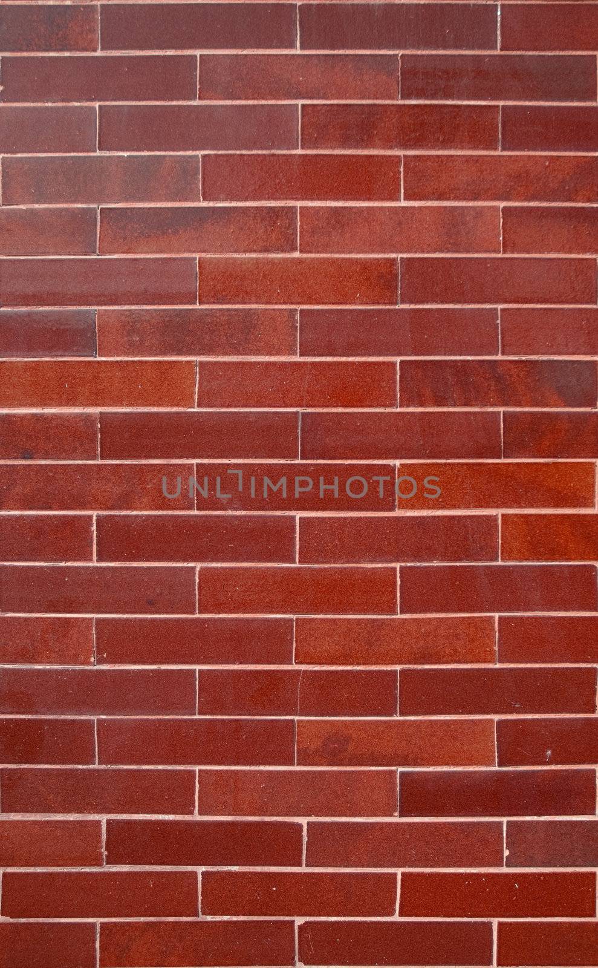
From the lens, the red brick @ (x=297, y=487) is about 94.9 centimeters away.
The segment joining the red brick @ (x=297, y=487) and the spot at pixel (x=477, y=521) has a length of 20.4 centimeters.
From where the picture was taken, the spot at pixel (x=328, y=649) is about 95.4 centimeters away.
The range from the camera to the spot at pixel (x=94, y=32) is 93.9 centimeters.
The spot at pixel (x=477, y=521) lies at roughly 95.2 centimeters from the camera.
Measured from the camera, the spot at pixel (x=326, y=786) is 95.3 centimeters away.
